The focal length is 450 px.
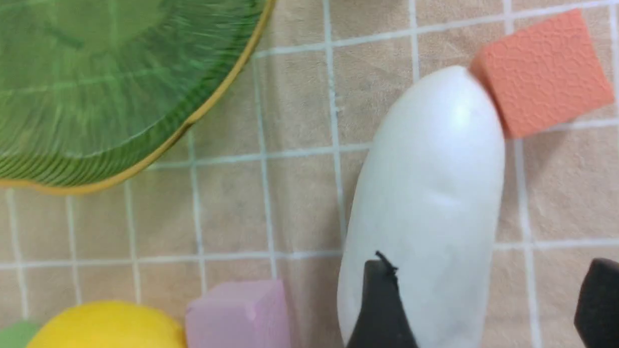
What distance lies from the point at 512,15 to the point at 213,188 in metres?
0.16

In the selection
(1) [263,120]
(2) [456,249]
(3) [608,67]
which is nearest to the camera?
(2) [456,249]

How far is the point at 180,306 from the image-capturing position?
0.780ft

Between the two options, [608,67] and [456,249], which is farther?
[608,67]

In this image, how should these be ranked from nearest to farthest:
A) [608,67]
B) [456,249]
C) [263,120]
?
[456,249] < [608,67] < [263,120]

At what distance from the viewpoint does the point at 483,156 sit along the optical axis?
0.501ft

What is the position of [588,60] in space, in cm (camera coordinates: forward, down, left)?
(15.3, -3.8, -9.3)

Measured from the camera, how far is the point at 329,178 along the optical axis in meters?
0.21

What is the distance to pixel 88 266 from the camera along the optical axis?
0.25 meters

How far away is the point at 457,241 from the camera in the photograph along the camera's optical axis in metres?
0.15

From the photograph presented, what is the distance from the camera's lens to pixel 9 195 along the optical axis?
269 millimetres

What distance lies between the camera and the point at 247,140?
0.739 ft

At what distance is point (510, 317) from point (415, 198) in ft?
0.26

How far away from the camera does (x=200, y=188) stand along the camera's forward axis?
0.763ft

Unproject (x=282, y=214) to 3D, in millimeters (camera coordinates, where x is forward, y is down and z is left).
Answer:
(220, 20, 13)

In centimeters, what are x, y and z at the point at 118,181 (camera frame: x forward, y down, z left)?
(20.3, 0.4, 8.5)

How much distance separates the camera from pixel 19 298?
0.27m

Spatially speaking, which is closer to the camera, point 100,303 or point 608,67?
point 608,67

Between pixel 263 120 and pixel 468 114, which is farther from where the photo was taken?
pixel 263 120

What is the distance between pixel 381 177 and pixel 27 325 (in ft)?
0.76

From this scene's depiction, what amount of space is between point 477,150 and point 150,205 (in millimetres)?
168

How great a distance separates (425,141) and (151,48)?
15.7 cm

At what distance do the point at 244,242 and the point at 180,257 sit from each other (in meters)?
0.04
